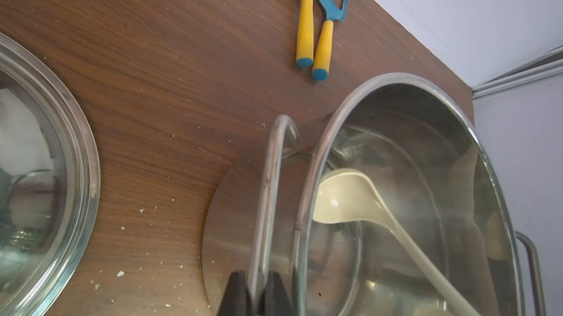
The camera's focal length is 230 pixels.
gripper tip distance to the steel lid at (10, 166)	221 mm
